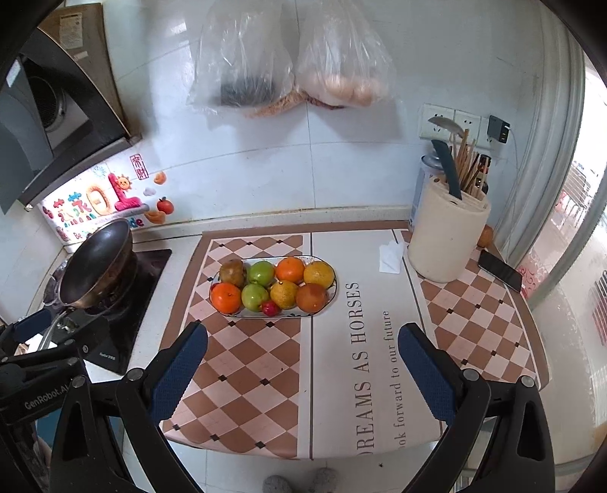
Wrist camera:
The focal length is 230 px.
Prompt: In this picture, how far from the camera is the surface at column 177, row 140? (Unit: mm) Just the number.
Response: 462

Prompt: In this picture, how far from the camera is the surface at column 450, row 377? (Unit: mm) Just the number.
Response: 67

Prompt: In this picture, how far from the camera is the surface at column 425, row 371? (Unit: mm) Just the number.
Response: 82

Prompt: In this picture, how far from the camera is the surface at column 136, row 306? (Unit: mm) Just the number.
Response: 499

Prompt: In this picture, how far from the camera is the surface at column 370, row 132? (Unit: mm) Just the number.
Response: 463

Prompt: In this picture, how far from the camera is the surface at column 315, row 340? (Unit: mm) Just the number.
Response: 424

